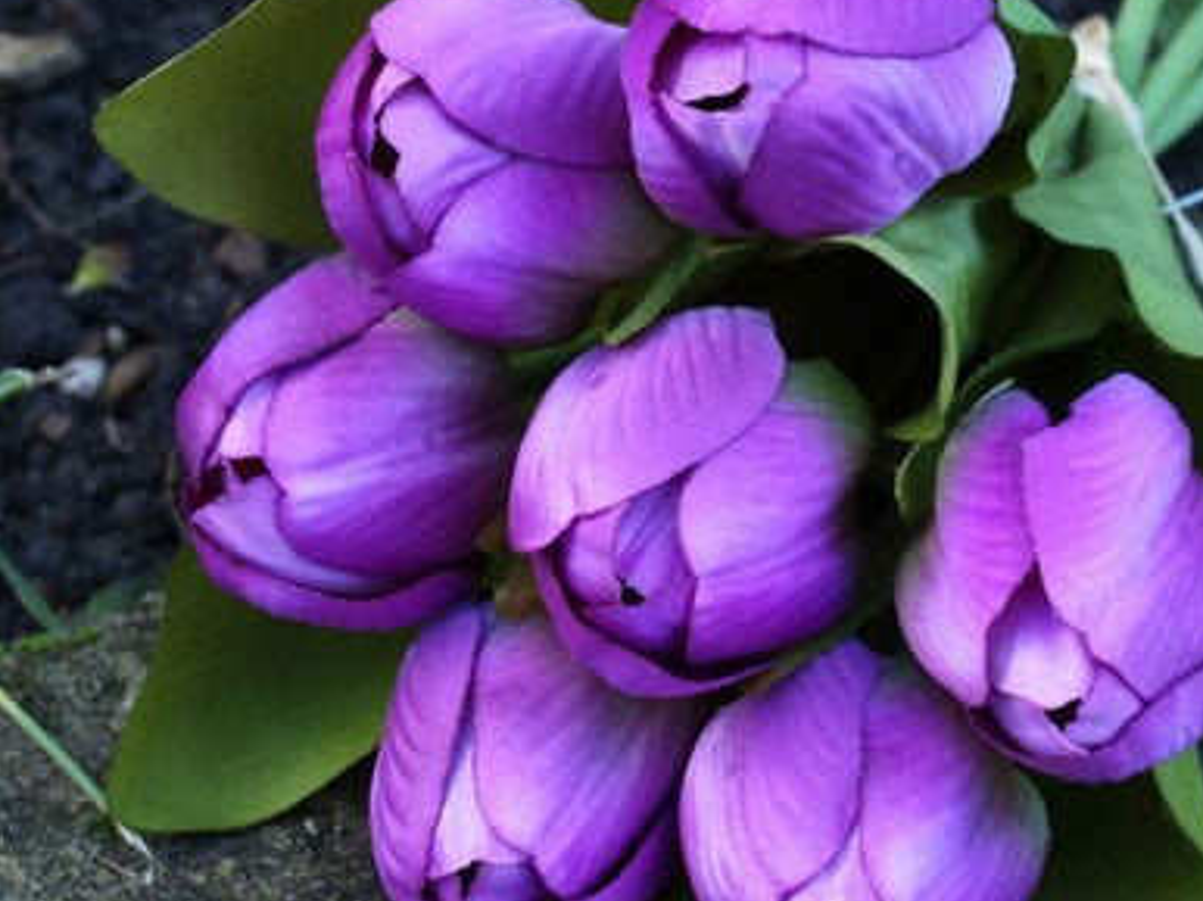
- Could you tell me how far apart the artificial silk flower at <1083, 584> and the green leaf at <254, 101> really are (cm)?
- 13.7 cm
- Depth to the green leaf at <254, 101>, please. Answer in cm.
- 52.4 cm
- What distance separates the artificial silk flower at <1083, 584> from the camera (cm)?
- 45.5 cm
